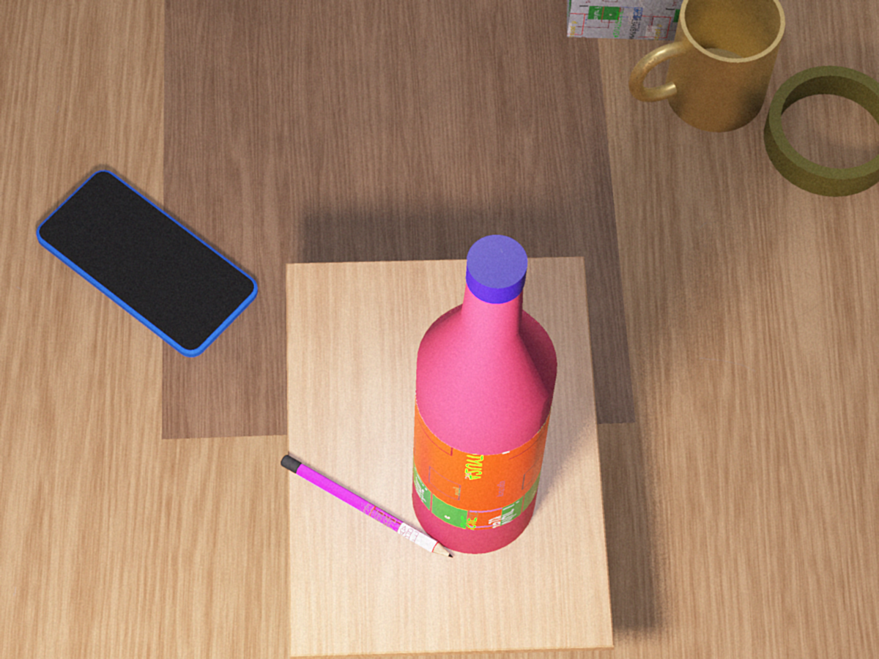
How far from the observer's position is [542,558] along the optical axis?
135.0cm

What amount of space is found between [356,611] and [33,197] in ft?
1.310

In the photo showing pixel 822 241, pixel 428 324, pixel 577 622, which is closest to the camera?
pixel 577 622

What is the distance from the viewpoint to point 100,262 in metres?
1.500

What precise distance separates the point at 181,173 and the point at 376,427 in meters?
0.269

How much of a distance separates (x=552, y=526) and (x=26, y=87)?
509 mm

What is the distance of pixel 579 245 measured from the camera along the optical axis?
1.524 meters

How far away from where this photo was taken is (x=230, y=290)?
1493 millimetres

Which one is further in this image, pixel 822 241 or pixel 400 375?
pixel 822 241

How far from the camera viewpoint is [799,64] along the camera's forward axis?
159.6 cm

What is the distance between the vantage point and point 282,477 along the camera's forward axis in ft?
4.730

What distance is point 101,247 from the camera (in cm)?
150.5

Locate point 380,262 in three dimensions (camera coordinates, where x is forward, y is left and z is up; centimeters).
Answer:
(143.9, 3.8, 4.3)

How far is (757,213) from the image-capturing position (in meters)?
1.540

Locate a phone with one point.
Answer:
[147,263]

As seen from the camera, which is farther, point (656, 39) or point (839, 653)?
point (656, 39)

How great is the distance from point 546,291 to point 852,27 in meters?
0.350

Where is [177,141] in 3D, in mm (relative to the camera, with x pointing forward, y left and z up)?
(1554, 182, 131)
